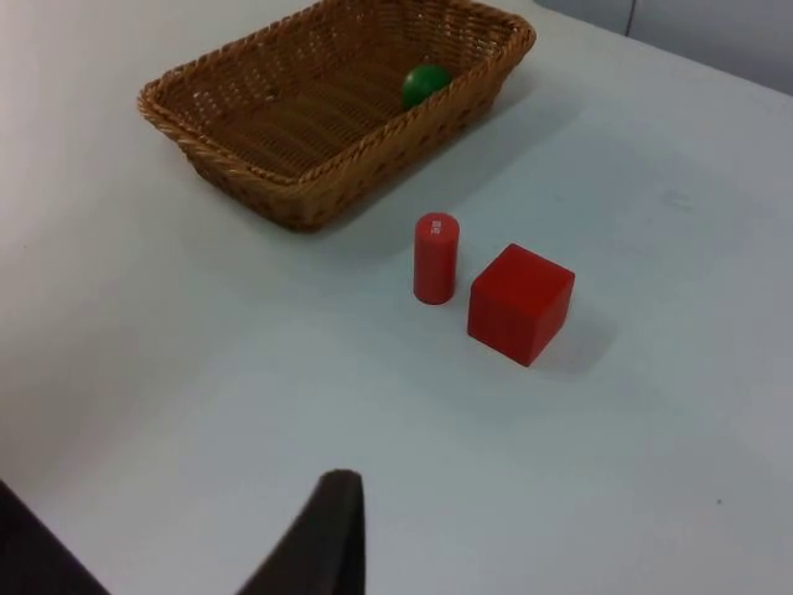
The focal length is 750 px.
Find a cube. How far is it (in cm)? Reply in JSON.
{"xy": [518, 304], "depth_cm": 45.4}
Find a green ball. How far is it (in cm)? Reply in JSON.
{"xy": [425, 79], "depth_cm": 61.1}
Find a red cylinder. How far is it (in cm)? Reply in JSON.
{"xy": [434, 257], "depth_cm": 48.6}
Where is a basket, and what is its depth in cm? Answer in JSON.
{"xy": [290, 118], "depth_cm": 64.9}
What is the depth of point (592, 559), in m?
0.40
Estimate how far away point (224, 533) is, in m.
0.41
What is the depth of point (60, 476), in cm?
43.7
